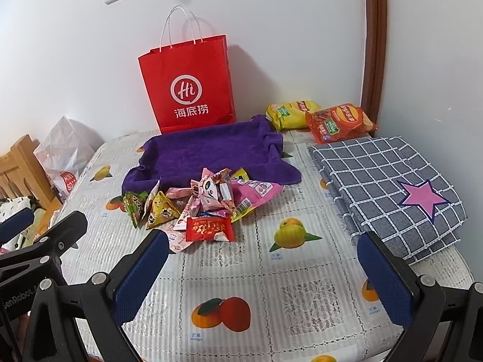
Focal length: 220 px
The grey checked cloth near (363,172) and the red packet near (213,227): distance? Reply in plain English. I'd say 0.314 m.
which one is more distant the pink packet near (249,193) or the orange chip bag near (341,122)
Reply in plain English. The orange chip bag is farther.
What does the red packet near (213,227) measure lengthwise? Reply in plain English. Looks like 0.076 m.
Give the 3D distance separating the pink star near (421,195) and the pink packet near (249,193). Reply in plain English. The distance is about 0.338 m.
